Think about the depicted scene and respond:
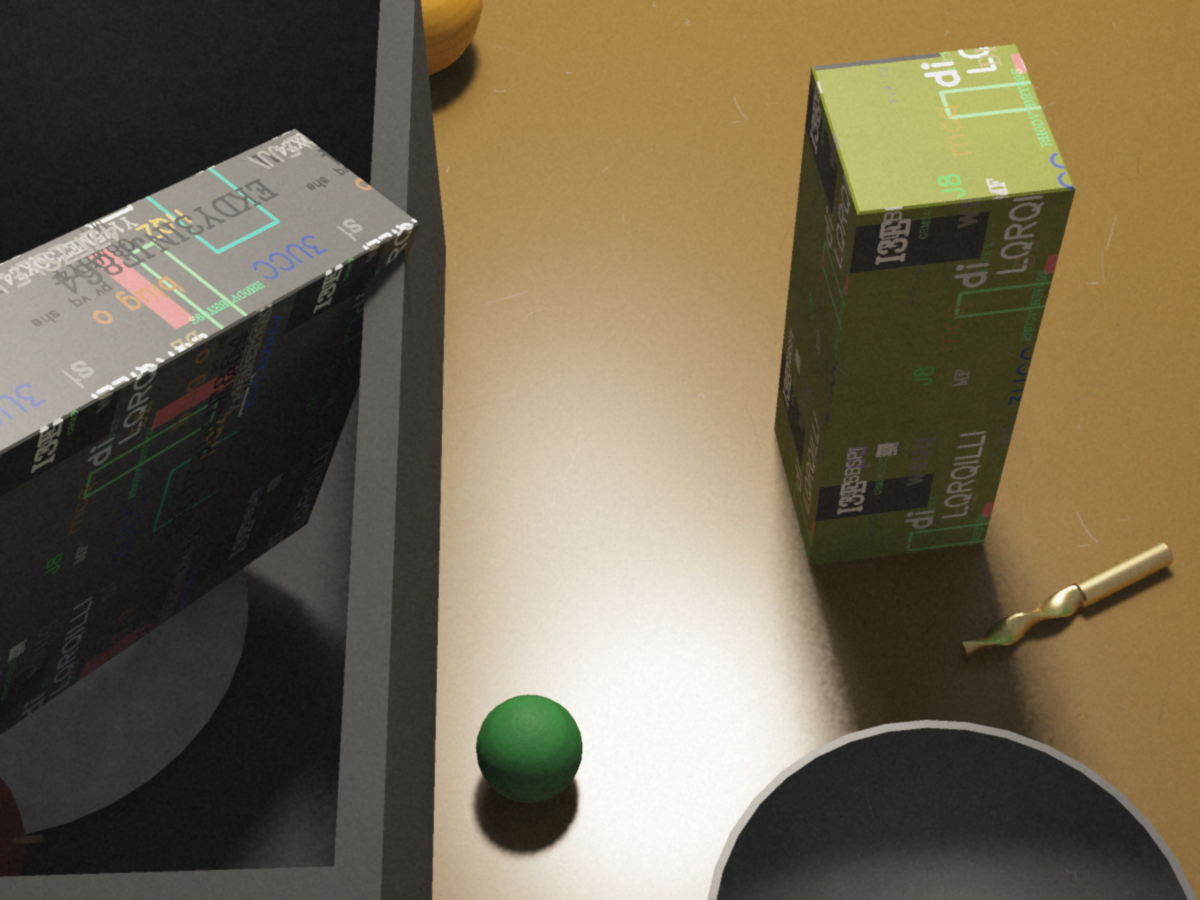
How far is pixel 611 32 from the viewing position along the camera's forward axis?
39.69 inches

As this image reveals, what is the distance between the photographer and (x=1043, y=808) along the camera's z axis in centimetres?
71.1

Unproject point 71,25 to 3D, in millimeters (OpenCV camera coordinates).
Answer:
(-209, -168, 791)

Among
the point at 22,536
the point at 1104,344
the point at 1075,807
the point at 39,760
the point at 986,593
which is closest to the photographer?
the point at 22,536

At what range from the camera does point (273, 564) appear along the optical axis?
81.3 centimetres

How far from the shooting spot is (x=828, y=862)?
0.718 m

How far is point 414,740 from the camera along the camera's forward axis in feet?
2.199

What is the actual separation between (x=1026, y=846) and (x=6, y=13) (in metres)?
0.502

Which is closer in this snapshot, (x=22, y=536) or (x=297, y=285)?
(x=22, y=536)

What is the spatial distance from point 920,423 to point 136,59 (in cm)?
34.5

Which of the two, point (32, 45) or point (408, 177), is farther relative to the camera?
point (32, 45)

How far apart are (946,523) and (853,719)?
91 millimetres

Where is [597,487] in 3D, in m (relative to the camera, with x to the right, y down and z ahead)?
(-0.001, 0.016, 0.838)

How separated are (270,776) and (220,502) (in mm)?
119

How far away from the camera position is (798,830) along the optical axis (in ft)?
2.330

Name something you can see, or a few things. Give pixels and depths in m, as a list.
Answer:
- box (914,296): 0.686 m
- ball (529,748): 0.722 m

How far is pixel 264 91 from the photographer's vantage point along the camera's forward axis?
2.697ft

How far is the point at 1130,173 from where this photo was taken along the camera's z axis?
3.104 feet
